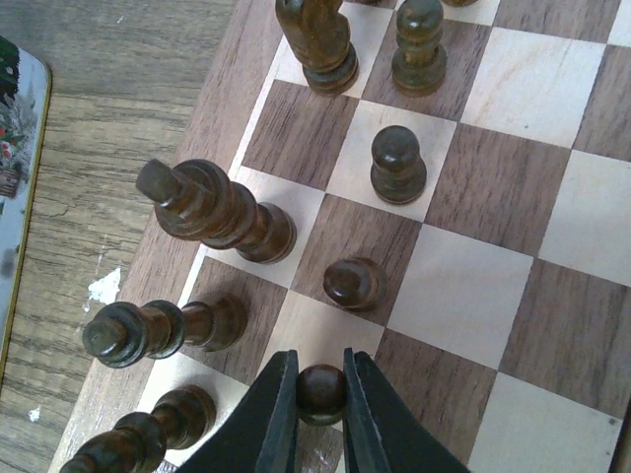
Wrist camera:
Prompt: Depth to pixel (136, 166), please. [cm] Digits only.
Response: 16.3

Prompt: What is the true 3D distance from pixel (136, 166) to pixel (198, 141) in cm? Digits only.
Response: 5.0

Prompt: Of pixel (107, 88) and pixel (145, 322), which sits deeper in the scene?
Response: pixel (107, 88)

Prompt: Judging from the image, how far is pixel (124, 381) from pixel (464, 318) in cm? Digits only.
Response: 10.5

